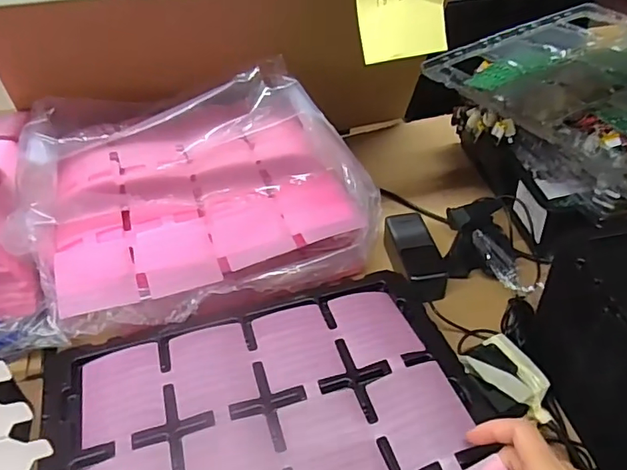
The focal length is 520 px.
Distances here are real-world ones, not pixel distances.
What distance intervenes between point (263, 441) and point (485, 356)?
0.255 m

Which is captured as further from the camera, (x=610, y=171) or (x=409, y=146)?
(x=409, y=146)

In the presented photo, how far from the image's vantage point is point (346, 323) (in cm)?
52.3

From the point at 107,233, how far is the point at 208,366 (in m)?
0.186

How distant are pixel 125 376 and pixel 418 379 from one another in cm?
26.9

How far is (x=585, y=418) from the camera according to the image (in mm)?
514

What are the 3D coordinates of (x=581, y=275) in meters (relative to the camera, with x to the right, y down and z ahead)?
(0.256, 0.039, 0.492)

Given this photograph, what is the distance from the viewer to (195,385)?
1.548 ft

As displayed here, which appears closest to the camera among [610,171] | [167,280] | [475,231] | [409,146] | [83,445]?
[83,445]

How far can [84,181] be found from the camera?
612 mm

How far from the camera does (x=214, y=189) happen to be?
60.6 centimetres

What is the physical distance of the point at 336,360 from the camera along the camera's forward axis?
19.33 inches

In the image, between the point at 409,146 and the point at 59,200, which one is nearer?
the point at 59,200

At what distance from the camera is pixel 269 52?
3.006ft

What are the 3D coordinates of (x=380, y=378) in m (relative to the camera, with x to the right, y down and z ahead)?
(0.061, 0.132, 0.478)

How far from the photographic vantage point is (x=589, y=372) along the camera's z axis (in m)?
0.496

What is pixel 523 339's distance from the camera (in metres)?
0.576

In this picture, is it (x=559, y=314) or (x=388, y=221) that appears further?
(x=388, y=221)

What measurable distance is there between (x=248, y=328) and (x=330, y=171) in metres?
0.204

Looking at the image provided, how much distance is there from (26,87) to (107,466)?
57.9 centimetres

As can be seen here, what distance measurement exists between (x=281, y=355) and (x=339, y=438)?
0.098 metres

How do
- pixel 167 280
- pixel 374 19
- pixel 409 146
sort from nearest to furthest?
pixel 374 19, pixel 167 280, pixel 409 146

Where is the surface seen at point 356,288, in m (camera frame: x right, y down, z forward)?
(0.047, 0.058, 0.565)
